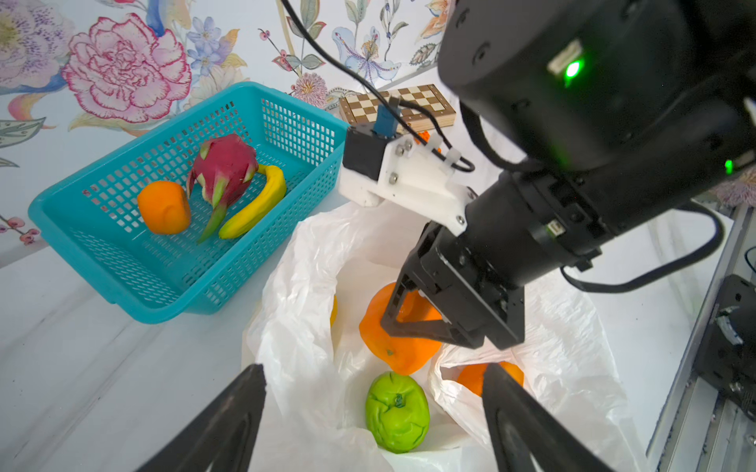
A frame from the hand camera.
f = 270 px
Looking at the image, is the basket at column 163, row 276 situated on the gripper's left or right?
left
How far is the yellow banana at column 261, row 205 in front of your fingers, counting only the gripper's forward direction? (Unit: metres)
roughly 0.334m
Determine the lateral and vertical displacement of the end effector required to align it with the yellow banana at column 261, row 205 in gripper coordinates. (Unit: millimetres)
left by 175mm, down by 70mm
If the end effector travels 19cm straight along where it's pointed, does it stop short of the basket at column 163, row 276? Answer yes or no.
yes
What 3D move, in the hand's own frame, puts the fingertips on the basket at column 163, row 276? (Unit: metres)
left by 0.295m, down by 0.137m, forward by 0.251m
